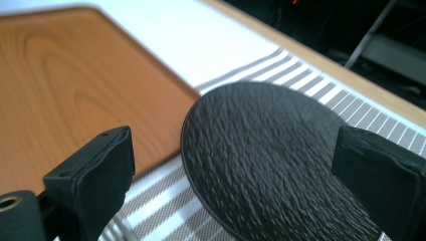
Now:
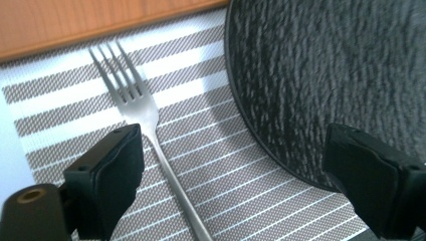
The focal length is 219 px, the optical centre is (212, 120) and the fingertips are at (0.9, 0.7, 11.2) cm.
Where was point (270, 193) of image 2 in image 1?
out of view
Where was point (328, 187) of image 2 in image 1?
out of view
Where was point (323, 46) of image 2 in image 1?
[258, 152]
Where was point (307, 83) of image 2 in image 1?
[262, 180]
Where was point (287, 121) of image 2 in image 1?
[261, 215]
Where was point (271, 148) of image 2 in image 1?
out of view
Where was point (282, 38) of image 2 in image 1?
[228, 157]
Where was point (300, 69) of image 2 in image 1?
[251, 173]
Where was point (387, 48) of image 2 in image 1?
[301, 138]
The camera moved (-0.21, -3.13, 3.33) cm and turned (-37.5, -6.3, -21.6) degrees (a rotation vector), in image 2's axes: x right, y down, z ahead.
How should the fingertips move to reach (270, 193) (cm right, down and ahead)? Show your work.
Same point in image 1: out of view, so can't triangulate
Depth ≈ 16.8 cm
Right of the camera = (x - centre x) * depth / focal length = (270 - 212) * 16.8 / 219 = 4.4 cm
Down from the camera = (y - centre y) * depth / focal length = (193 - 120) * 16.8 / 219 = 5.6 cm
Offset = (right, down, depth) - fingertips = (4.4, 5.6, 16.8) - (0.9, 0.7, 11.2) = (3.5, 4.9, 5.6) cm
Between the fingers? no
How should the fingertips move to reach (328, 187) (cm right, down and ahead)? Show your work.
Same point in image 1: out of view, so can't triangulate
Depth ≈ 15.6 cm
Right of the camera = (x - centre x) * depth / focal length = (328 - 212) * 15.6 / 219 = 8.3 cm
Down from the camera = (y - centre y) * depth / focal length = (187 - 120) * 15.6 / 219 = 4.8 cm
Offset = (right, down, depth) - fingertips = (8.3, 4.8, 15.6) - (0.9, 0.7, 11.2) = (7.4, 4.1, 4.4) cm
Between the fingers? no
